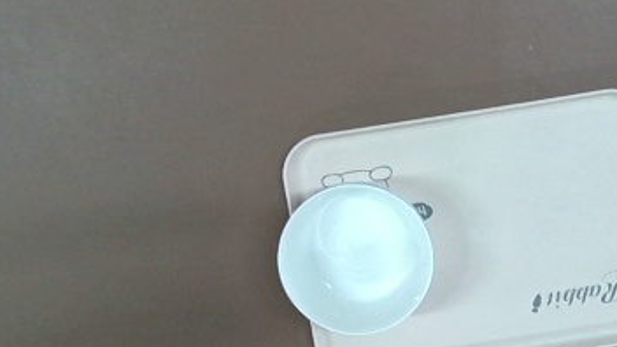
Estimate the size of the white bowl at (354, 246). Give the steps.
Physical span: about 12.0 cm
Opposite edges: (277, 259), (432, 259)
Span in the image = 432 - 277 = 155 px
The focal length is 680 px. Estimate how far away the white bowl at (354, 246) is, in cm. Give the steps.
Distance from the camera = focal length * physical span / span in the image = 680 * 12.0 / 155 = 52.6 cm
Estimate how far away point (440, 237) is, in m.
0.574
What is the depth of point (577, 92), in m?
0.560
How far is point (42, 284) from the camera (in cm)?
57.9
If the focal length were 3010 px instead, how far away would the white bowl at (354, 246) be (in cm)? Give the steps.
Distance from the camera = focal length * physical span / span in the image = 3010 * 12.0 / 155 = 233.0 cm
